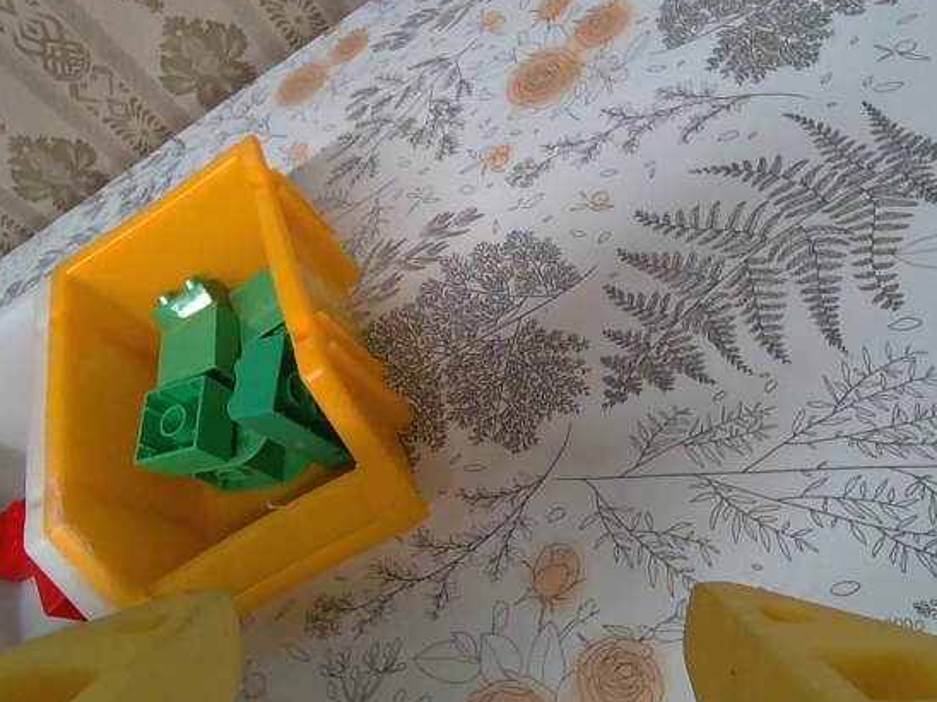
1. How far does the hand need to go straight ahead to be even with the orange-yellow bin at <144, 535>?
5.5 inches
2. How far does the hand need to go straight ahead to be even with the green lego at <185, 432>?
6.2 inches
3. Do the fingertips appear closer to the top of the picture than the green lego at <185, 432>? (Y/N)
N
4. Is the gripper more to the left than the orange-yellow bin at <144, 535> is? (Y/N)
N
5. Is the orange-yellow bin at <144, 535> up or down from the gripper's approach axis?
down
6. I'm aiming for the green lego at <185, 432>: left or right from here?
left
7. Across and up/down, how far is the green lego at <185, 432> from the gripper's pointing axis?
left 4.2 inches, down 2.5 inches
